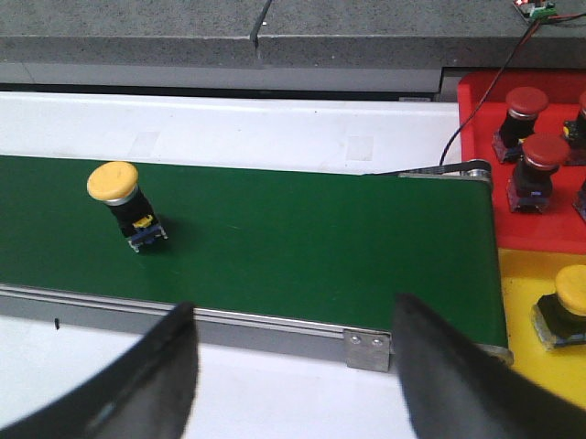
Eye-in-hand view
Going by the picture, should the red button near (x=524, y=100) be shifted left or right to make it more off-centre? right
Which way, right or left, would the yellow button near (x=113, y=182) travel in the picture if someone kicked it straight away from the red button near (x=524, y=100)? left
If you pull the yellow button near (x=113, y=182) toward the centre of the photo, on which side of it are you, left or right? right
